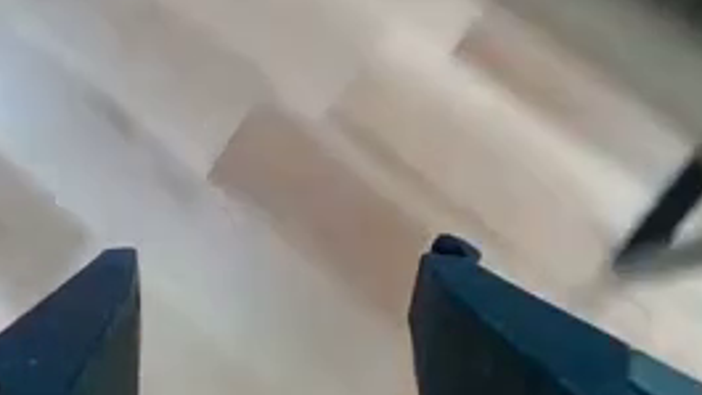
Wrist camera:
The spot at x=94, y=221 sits 320 mm from the camera.
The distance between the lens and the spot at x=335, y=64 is 329 mm.
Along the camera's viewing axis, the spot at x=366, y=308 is 316 mm out.
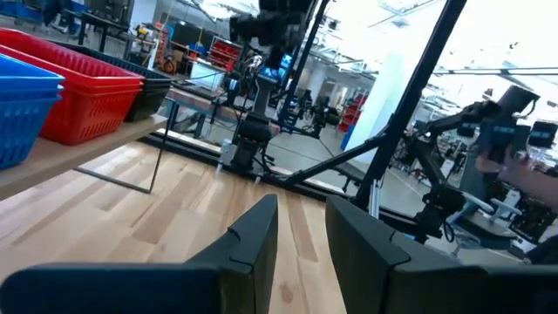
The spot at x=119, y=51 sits 3261 mm from the camera.
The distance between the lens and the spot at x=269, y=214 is 86 mm.
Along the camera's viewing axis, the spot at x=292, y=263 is 484 mm out.
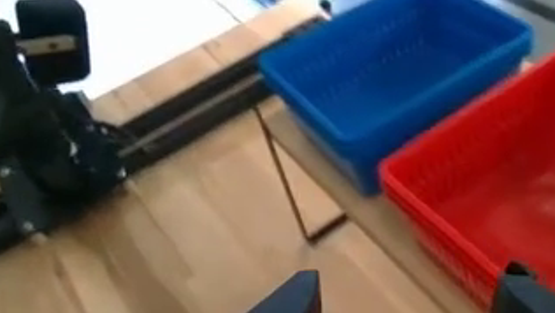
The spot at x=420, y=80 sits 448 mm from the camera.
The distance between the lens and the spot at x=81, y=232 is 634 mm.
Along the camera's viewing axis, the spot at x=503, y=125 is 334 mm out.
